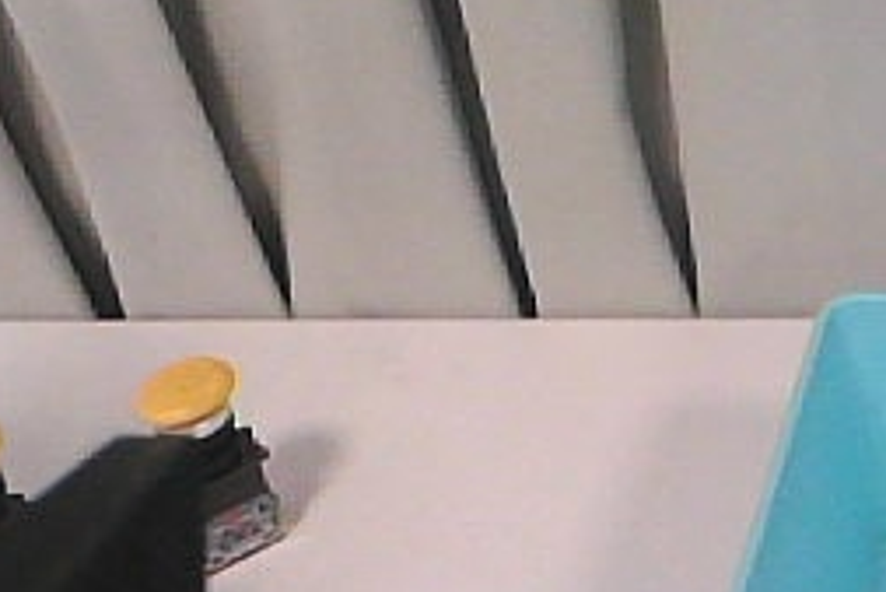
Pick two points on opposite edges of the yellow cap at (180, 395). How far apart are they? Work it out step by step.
Physical size: about 4.0 cm
Opposite edges: (140, 416), (237, 367)
Apparent size = sqrt((237 - 140)^2 + (416 - 367)^2) = 109 px
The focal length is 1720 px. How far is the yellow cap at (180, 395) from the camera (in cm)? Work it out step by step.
Distance from the camera = focal length * physical size / apparent size = 1720 * 4.0 / 109 = 63.1 cm
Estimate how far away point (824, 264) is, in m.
0.76
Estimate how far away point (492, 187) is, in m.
0.80
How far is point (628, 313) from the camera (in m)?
0.80
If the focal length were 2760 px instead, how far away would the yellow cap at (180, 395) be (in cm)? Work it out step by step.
Distance from the camera = focal length * physical size / apparent size = 2760 * 4.0 / 109 = 101.3 cm
